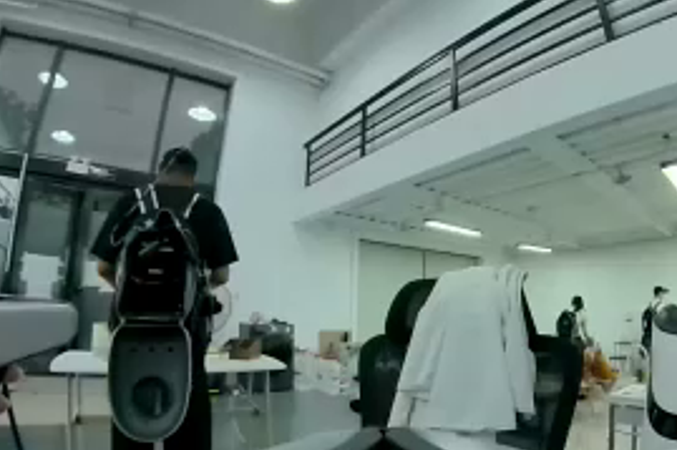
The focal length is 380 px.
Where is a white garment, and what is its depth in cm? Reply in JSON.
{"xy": [469, 363], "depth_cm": 74.8}
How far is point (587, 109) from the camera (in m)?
2.45
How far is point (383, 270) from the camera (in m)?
6.04
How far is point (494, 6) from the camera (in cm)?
343.9
